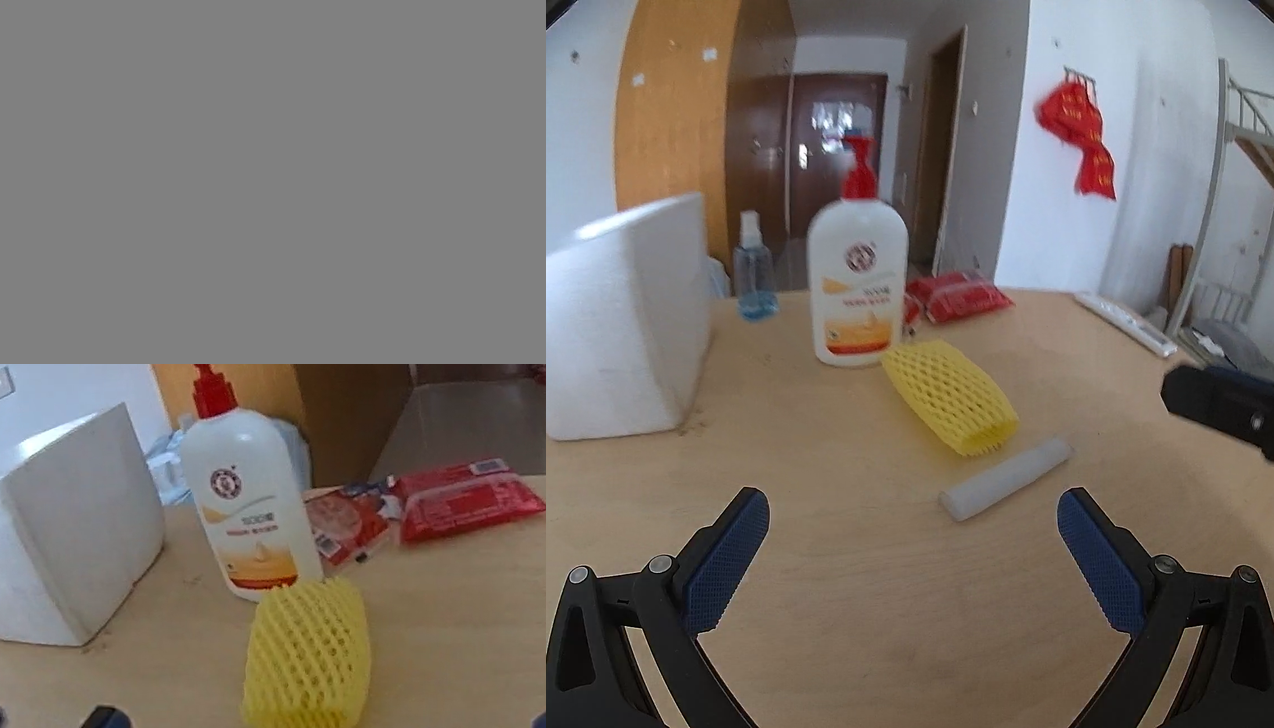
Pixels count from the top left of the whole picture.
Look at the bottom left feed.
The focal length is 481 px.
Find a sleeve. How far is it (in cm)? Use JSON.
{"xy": [306, 665], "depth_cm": 25.6}
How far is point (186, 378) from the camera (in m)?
1.678
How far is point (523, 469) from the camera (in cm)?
214.0
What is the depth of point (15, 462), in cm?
44.0
